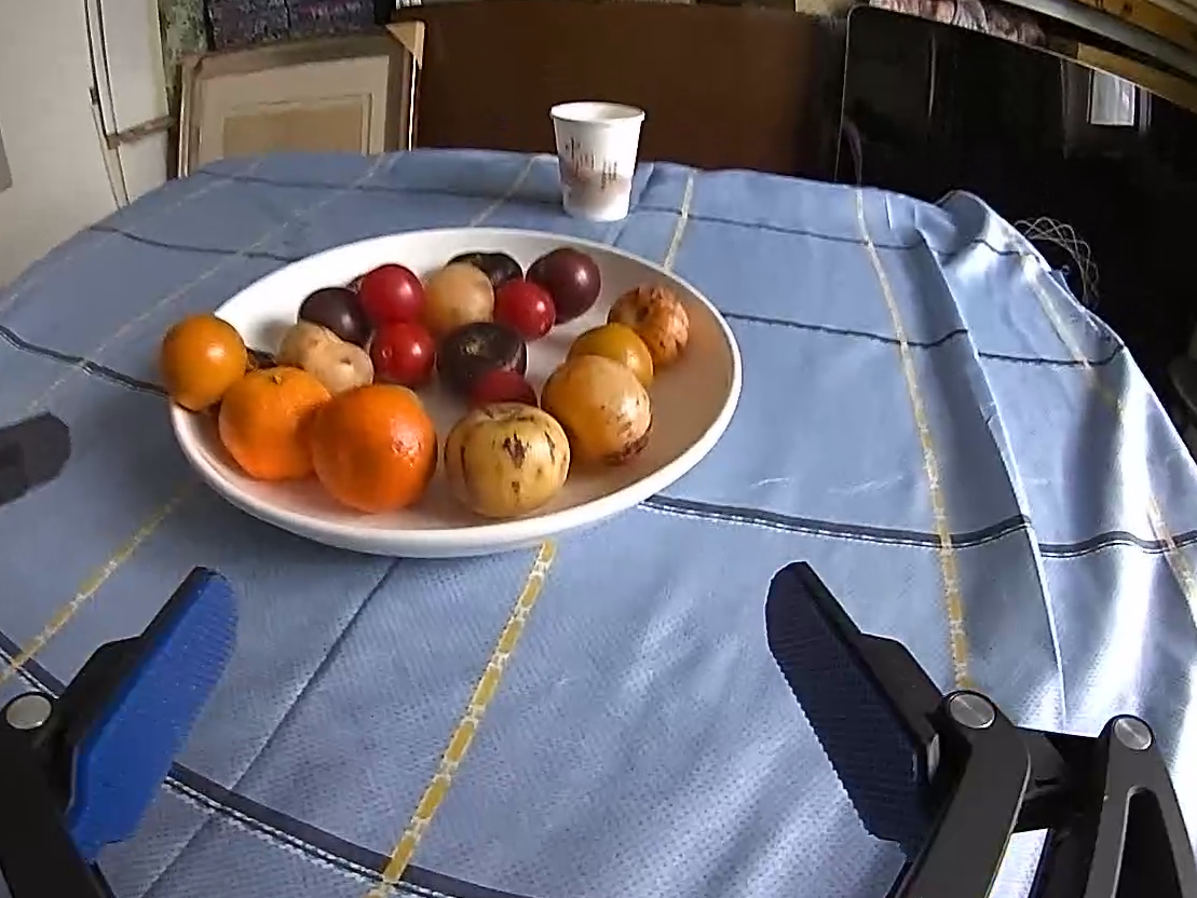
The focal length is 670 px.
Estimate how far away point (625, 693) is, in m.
0.189
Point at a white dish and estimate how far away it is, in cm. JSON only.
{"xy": [694, 396], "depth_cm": 28.0}
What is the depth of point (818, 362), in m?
0.337
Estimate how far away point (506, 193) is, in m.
0.572
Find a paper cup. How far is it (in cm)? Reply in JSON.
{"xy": [593, 134], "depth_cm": 47.4}
